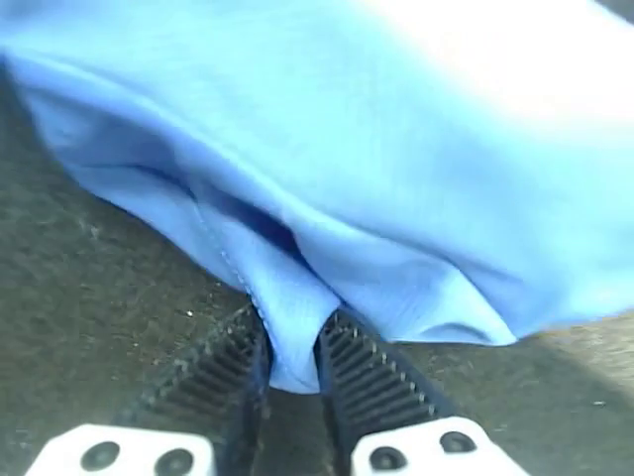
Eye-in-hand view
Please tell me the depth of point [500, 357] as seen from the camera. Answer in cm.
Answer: Around 16cm
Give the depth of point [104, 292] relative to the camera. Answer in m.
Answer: Around 0.15m
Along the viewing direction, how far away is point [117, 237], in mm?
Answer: Around 141mm
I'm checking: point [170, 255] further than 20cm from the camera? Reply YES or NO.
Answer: NO
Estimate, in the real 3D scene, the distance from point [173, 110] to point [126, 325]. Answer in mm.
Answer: Around 85mm
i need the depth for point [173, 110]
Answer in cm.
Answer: Around 10cm
